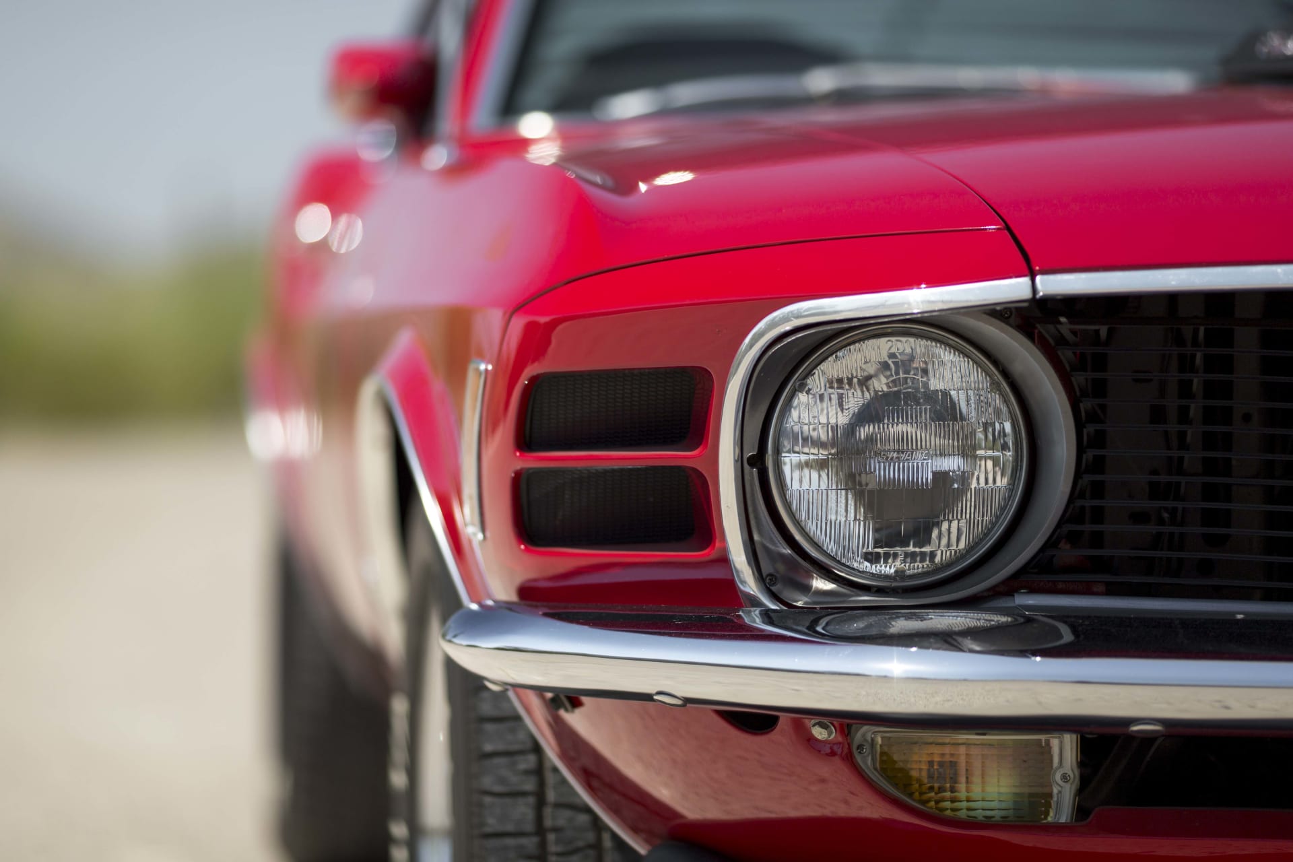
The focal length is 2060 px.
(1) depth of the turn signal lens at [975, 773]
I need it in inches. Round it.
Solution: approximately 55 inches
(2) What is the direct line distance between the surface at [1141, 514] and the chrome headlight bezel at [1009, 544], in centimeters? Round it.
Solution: approximately 9 centimeters
